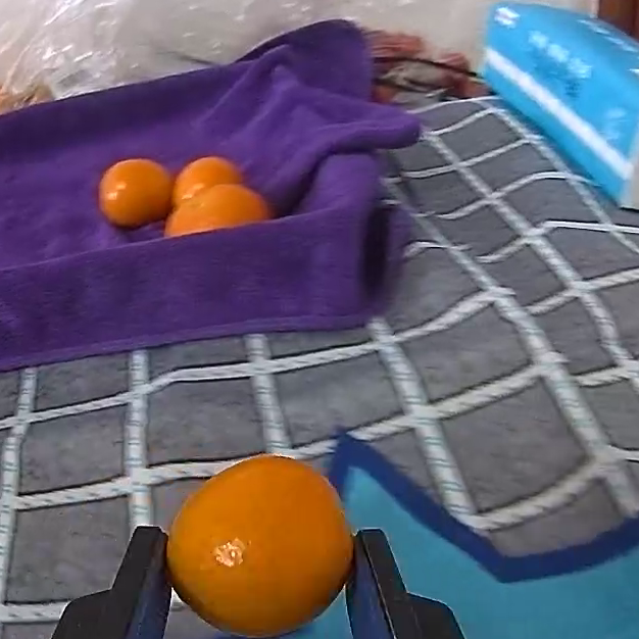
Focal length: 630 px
**Question:** Suppose the image is rotated 180 degrees. Which of the round orange mandarin at pixel (x=260, y=545) or the blue tissue pack would end up nearer the top edge?
**Answer:** The round orange mandarin.

**Question:** If the round orange mandarin at pixel (x=260, y=545) is going to bump into the blue tissue pack by moving sideways, it has to move which way in the picture, left or right?
**Answer:** Right.

**Question:** Switching sharp focus from the blue tissue pack to the round orange mandarin at pixel (x=260, y=545), should the focus distance move nearer or farther?
**Answer:** Nearer.

**Question:** In a top-to-bottom list of what's in the photo, would the blue tissue pack be placed ahead of the round orange mandarin at pixel (x=260, y=545)?
**Answer:** Yes.

**Question:** Which is nearer the left edge of the frame, the round orange mandarin at pixel (x=260, y=545) or the blue tissue pack?
**Answer:** The round orange mandarin.

**Question:** If the round orange mandarin at pixel (x=260, y=545) and the blue tissue pack swapped places, would the round orange mandarin at pixel (x=260, y=545) end up farther from the camera than it is now?
**Answer:** Yes.

